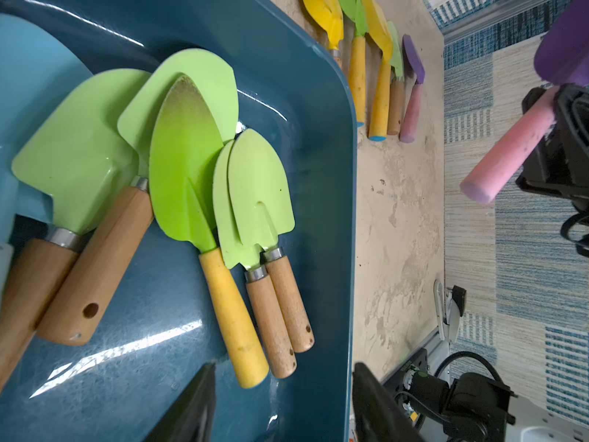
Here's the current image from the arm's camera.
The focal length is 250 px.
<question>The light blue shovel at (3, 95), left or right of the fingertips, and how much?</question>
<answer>About 12.0 centimeters to the left.</answer>
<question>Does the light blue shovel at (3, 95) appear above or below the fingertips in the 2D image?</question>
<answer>In the 2D image, the light blue shovel at (3, 95) is above the fingertips.</answer>
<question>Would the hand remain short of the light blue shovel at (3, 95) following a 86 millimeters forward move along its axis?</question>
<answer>No.</answer>
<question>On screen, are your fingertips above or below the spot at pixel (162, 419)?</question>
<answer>In the image, the fingertips are above the spot at pixel (162, 419).</answer>
